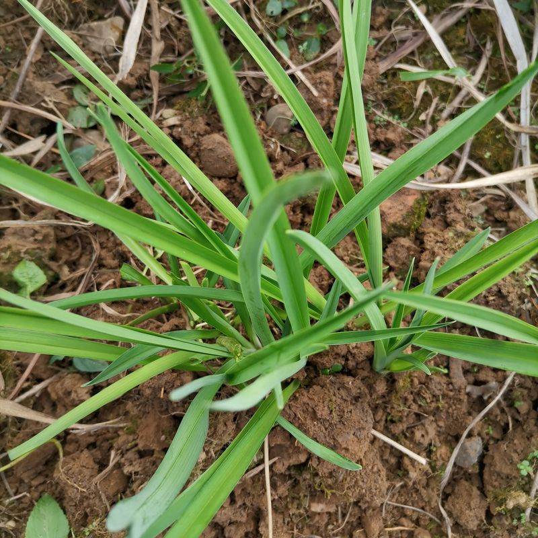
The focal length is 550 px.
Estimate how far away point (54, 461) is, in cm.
39.5
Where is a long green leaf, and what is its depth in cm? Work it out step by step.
Position in the image: (147, 294)
Opposite edges: (49, 303), (239, 292)
Apparent size = √((239 - 49)² + (303 - 292)²) = 190 px
Real size ≈ 10.9 cm
Depth = focal length × real size / apparent size = 550 × 10.9 / 190 = 31.6 cm
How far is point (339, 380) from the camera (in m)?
0.379
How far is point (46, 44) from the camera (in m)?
0.468
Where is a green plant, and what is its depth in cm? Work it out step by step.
Position in the image: (28, 277)
Opposite edges: (21, 259), (34, 290)
Apparent size = √((34 - 21)² + (290 - 259)²) = 34 px
Real size ≈ 2.5 cm
Depth = focal length × real size / apparent size = 550 × 2.5 / 34 = 40.4 cm
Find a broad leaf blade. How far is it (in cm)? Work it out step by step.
Position in the image: (318, 447)
Opposite edges: (276, 420), (358, 470)
Apparent size = √((358 - 276)² + (470 - 420)²) = 96 px
Real size ≈ 5.9 cm
Depth = focal length × real size / apparent size = 550 × 5.9 / 96 = 33.8 cm
